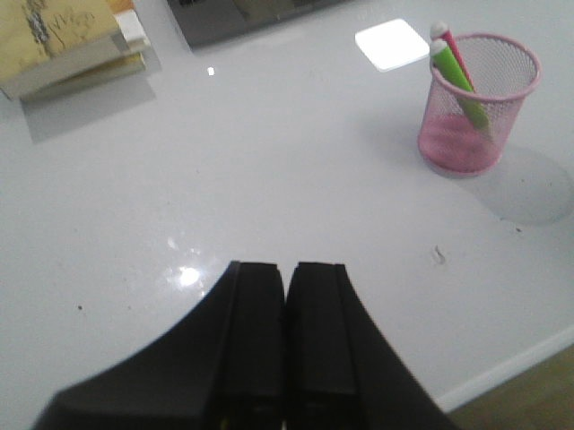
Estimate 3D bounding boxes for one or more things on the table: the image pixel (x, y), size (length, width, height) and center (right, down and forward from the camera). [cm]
pink mesh pen holder: [463, 133]; [8.6, 7.4, 9.9]; [17.4, -9.7, 40.5] cm

